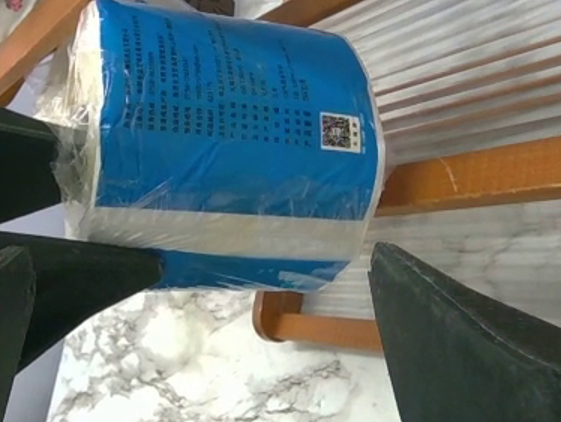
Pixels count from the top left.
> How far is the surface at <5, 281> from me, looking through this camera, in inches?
5.0 in.
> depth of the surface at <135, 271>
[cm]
18.7 cm.
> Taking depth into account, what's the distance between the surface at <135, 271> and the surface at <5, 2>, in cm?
16.6 cm.
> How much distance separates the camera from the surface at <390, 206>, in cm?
24.4 cm.
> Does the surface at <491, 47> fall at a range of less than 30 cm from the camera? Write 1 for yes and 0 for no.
0
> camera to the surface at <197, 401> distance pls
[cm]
56.1 cm.
